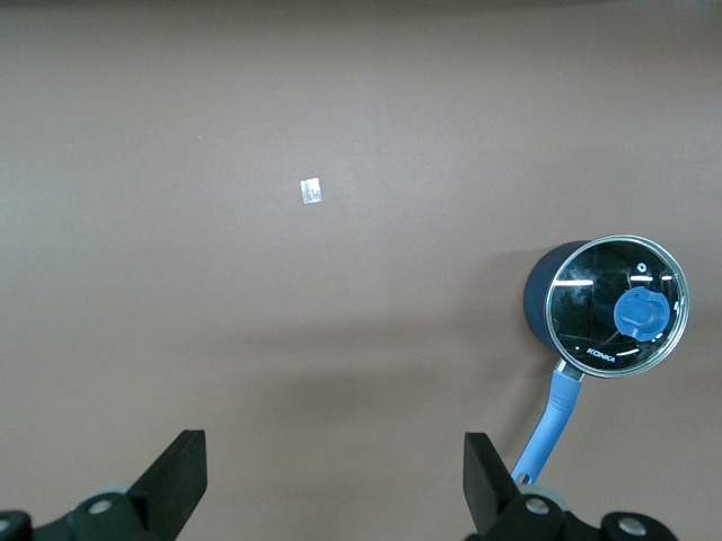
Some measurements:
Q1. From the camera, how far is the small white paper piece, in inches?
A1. 22.7 inches.

